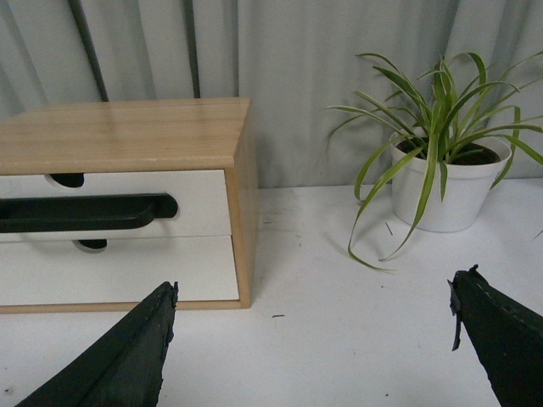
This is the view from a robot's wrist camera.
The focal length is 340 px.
How far is it from the point at x=181, y=96 over to the handle at x=86, y=213? -> about 29.5cm
How far is it from the point at x=483, y=220 over to the point at x=374, y=285? -> about 25.4cm
How far is it from the point at x=105, y=87 over to the point at x=365, y=232? -> about 48.1cm
How far is it from the point at x=76, y=218 over to the point at x=493, y=309? -> about 33.0cm
